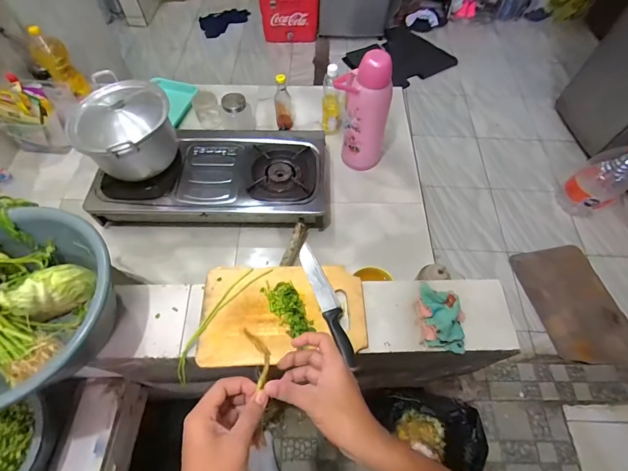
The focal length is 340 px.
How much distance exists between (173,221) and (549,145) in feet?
7.39

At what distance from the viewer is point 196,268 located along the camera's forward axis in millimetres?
990

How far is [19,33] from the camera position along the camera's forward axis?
119.3 centimetres

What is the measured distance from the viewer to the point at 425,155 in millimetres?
1849

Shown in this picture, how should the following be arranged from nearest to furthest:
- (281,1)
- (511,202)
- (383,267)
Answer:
(383,267)
(511,202)
(281,1)

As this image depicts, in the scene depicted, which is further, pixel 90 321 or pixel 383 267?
pixel 383 267

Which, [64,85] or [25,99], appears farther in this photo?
[64,85]

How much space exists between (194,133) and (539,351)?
5.491 ft

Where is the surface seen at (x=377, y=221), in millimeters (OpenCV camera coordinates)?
(197, -45, 1055)

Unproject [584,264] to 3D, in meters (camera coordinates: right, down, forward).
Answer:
(1.248, 0.136, 1.559)

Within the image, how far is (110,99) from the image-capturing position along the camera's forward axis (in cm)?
85.7

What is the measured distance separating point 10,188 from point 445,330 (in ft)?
4.59

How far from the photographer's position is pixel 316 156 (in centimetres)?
104.6

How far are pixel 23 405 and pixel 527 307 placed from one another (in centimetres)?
176.8

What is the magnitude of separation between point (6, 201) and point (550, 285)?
1972mm

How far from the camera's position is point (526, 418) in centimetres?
126.0

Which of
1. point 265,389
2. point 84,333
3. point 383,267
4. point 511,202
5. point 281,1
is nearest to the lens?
point 265,389

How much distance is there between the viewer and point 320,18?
240.4 centimetres

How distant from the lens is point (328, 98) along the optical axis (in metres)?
1.20

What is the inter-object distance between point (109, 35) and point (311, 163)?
1.58 meters

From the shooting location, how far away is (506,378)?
131.0 centimetres

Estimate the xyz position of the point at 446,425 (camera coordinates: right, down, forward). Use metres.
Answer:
(0.428, 0.611, 1.088)

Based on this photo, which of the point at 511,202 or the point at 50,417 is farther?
the point at 511,202
